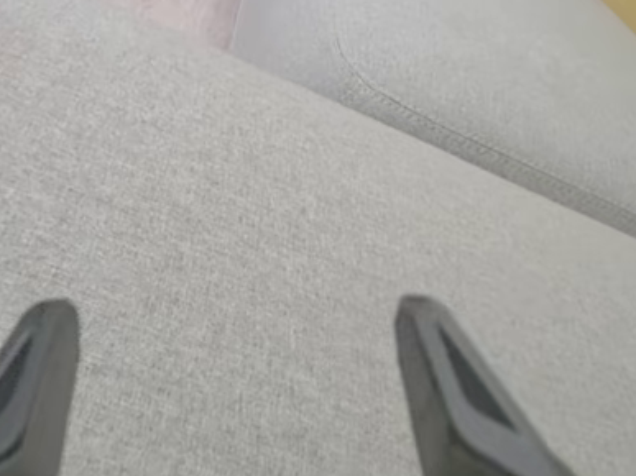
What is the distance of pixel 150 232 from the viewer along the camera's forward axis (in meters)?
0.254

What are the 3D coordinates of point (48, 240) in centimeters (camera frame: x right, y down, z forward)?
(-7.9, 0.1, 23.0)

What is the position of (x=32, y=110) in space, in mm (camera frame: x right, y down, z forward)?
(-102, -46, 279)

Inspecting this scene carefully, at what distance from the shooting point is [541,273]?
36.6 cm

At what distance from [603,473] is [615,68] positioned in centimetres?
70.2

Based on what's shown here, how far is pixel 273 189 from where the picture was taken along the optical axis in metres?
0.312

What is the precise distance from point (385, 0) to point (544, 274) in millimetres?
441

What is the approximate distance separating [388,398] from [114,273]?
91mm

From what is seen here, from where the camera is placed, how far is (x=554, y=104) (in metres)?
0.702

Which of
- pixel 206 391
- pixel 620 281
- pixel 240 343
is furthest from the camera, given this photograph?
pixel 620 281

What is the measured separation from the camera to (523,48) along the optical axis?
0.758 m

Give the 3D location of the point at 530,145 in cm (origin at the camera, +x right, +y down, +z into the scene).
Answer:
(16.4, -7.2, 64.9)

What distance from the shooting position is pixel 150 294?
9.15 inches

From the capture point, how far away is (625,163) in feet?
2.278

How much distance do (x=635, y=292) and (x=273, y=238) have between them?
0.204m

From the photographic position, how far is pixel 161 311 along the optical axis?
0.753 ft

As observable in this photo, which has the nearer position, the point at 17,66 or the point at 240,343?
the point at 240,343

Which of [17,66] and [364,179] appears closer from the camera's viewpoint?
[17,66]

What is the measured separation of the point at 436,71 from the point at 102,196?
0.448 metres

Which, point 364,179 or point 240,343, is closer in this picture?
point 240,343

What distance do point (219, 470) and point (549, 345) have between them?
163 millimetres

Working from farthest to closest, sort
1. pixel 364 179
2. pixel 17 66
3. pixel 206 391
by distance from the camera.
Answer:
pixel 364 179
pixel 17 66
pixel 206 391

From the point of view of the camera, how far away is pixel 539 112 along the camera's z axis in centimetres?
68.3
